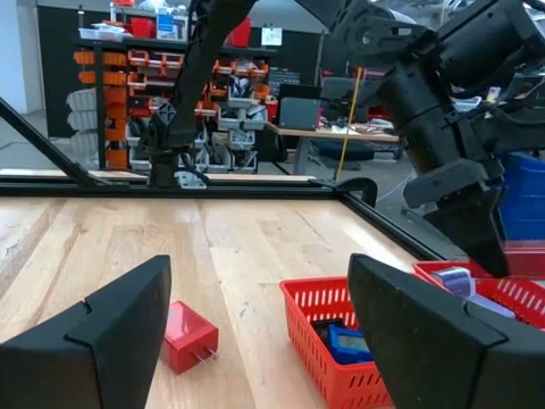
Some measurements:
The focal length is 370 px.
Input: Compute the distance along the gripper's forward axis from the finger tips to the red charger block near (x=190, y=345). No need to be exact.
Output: around 15 cm
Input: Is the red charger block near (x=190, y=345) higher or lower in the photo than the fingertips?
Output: lower
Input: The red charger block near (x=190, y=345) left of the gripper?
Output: yep
